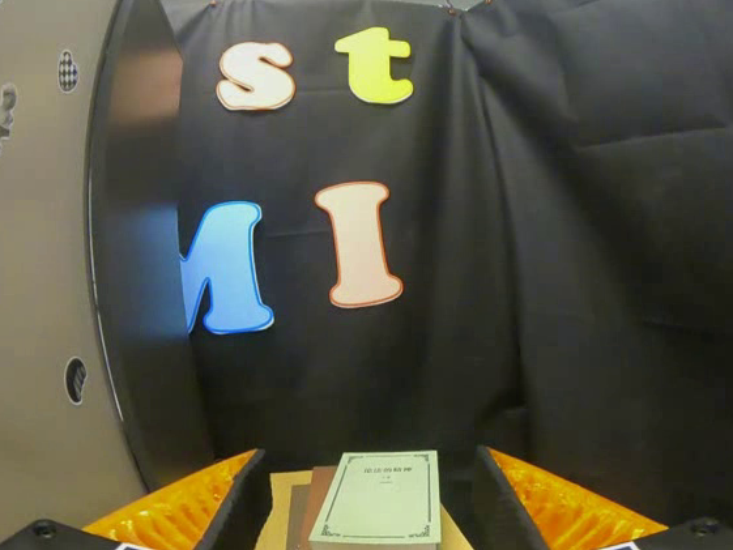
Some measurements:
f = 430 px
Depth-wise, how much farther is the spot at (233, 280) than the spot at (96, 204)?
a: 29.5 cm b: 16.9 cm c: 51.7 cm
c: 51.7 cm
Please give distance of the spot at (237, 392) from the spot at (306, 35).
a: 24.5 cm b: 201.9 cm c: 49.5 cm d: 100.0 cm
d: 100.0 cm
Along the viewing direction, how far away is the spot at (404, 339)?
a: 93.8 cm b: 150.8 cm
a: 93.8 cm
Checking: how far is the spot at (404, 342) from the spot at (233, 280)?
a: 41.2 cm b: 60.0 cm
a: 41.2 cm
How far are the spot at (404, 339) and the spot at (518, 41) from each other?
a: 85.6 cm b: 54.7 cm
a: 85.6 cm
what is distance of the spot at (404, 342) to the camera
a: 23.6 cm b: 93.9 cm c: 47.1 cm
b: 93.9 cm
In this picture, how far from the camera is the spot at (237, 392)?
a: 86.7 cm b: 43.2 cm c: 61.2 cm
a: 86.7 cm
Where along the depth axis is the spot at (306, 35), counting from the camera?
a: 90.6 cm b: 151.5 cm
a: 90.6 cm
